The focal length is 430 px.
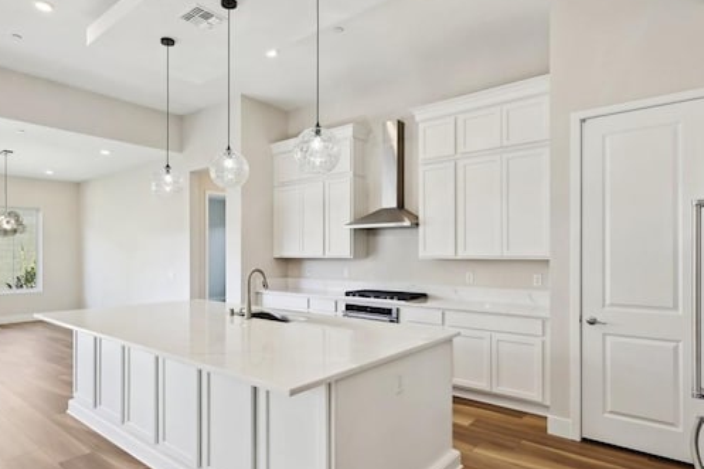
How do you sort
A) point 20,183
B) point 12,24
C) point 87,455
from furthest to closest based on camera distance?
point 20,183 > point 12,24 > point 87,455

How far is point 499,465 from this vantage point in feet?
8.69

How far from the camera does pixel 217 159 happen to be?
3.18m

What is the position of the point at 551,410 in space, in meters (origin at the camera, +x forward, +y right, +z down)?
(3.17, 1.44, 1.28)

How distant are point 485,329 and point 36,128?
5.31 m

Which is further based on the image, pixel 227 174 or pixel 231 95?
pixel 231 95

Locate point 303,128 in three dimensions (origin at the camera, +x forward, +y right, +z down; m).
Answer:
(5.77, -0.66, -1.40)

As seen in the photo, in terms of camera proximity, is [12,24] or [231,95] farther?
[231,95]

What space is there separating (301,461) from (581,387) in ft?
7.21

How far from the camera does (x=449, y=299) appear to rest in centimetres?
446

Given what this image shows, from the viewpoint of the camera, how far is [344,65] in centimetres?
462

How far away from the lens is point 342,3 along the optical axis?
3053 mm

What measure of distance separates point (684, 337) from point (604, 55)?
6.22 ft

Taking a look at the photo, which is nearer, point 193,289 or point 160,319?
point 160,319

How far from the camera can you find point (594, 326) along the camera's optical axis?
3044mm

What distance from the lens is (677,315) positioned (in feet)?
9.14

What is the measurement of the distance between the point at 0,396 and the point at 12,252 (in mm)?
5406

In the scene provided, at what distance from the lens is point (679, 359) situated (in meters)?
2.78

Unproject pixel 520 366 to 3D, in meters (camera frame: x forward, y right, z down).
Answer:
(3.52, 1.35, 1.07)

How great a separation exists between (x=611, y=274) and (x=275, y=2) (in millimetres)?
2922

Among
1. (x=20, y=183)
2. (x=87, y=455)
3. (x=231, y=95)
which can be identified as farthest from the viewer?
(x=20, y=183)

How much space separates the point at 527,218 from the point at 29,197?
28.4 ft

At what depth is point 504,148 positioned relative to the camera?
3946 millimetres
